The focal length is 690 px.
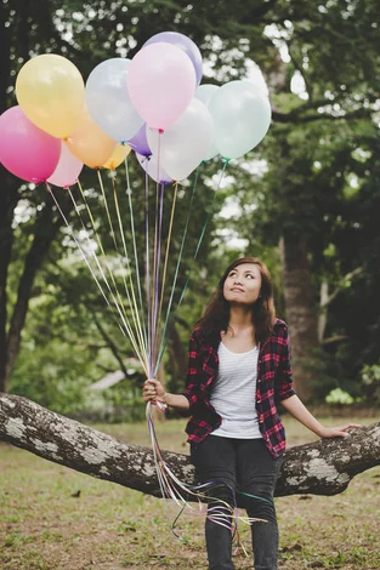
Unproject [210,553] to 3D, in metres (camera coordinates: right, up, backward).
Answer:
(0.09, -1.20, -3.08)

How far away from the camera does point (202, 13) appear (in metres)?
8.27

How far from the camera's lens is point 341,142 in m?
14.2

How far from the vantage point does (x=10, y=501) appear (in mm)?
5842

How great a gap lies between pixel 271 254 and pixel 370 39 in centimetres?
788

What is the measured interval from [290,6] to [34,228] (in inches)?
192

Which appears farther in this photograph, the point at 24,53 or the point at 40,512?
the point at 24,53

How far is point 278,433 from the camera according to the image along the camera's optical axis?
3.27 meters

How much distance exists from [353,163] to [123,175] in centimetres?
644

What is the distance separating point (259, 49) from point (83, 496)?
239 inches

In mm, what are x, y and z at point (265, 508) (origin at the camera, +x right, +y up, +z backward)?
(344, -1023, -3138)

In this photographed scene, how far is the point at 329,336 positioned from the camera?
49.9ft

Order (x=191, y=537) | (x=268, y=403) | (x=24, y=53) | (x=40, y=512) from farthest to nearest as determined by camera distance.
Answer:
(x=24, y=53) > (x=40, y=512) > (x=191, y=537) > (x=268, y=403)

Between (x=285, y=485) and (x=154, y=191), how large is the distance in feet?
26.4

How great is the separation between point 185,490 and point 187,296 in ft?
41.6

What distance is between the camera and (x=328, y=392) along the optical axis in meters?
13.5

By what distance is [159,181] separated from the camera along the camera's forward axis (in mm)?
3853

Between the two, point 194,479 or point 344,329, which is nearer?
point 194,479

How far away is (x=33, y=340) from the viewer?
1782 centimetres

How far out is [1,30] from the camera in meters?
8.72

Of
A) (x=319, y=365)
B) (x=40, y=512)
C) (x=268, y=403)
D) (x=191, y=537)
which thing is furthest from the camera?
(x=319, y=365)

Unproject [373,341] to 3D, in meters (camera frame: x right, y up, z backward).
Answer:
(3.76, -1.16, -14.02)

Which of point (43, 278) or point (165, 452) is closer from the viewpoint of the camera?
point (165, 452)
